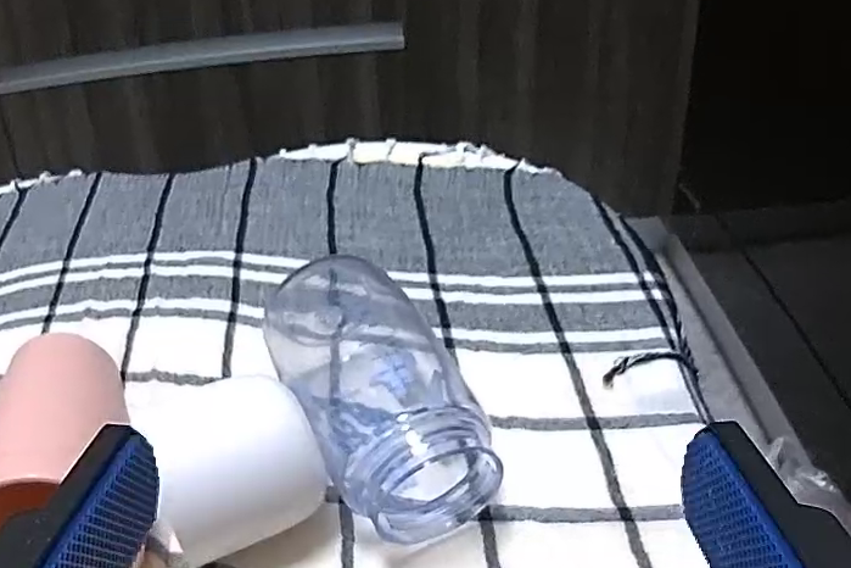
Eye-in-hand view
To grasp the plastic bottle at (391, 406), what opening width is needed? Roughly 2.4in
distance from camera to the pink cup? Roughly 10.8in
What's the distance to the plastic bottle at (391, 406) from the camera position? Roughly 10.7in
